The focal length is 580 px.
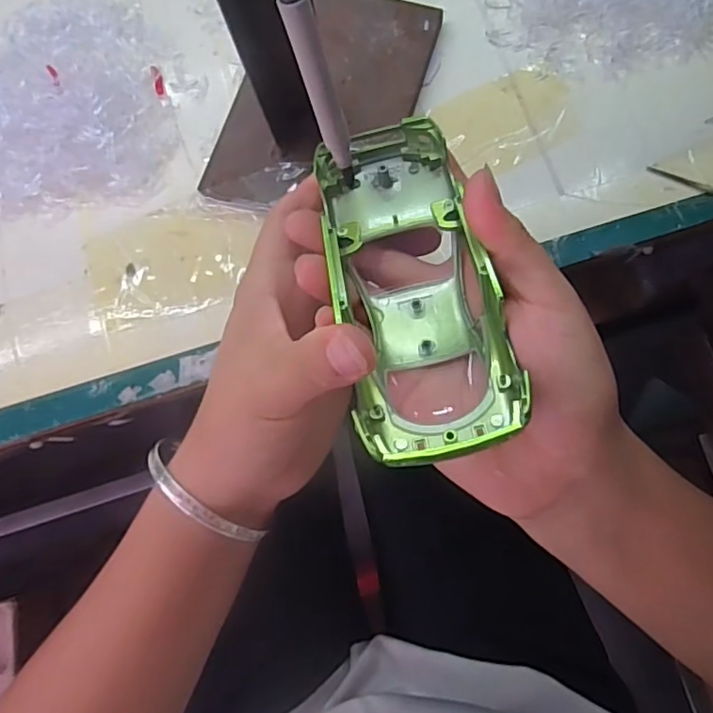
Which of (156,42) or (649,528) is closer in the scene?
(649,528)

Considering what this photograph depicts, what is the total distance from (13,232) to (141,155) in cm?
8.3

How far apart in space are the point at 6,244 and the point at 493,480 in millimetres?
295

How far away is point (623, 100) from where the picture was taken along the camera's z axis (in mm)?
312

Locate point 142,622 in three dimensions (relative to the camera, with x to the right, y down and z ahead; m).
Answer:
(-0.082, 0.102, 0.248)

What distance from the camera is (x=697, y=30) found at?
1.017 feet

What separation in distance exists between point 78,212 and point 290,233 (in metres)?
0.173

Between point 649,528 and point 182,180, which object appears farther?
point 182,180

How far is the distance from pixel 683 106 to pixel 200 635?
36.7cm

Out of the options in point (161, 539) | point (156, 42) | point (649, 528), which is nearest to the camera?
point (649, 528)

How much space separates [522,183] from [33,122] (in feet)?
0.913

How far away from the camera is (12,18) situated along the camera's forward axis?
1.152 feet

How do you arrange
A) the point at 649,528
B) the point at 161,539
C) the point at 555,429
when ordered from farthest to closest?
1. the point at 161,539
2. the point at 649,528
3. the point at 555,429

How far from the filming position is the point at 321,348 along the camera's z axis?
17.7cm

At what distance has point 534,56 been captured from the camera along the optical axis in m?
0.321

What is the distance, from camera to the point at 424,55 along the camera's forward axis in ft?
1.044

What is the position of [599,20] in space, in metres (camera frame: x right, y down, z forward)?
(0.144, -0.199, 0.315)

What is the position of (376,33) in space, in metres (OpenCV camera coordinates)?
(0.012, -0.189, 0.319)

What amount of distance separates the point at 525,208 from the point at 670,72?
0.122 m

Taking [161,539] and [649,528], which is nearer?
[649,528]

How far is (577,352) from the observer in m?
0.180

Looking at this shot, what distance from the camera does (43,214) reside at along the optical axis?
334 mm

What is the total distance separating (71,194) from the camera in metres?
0.331
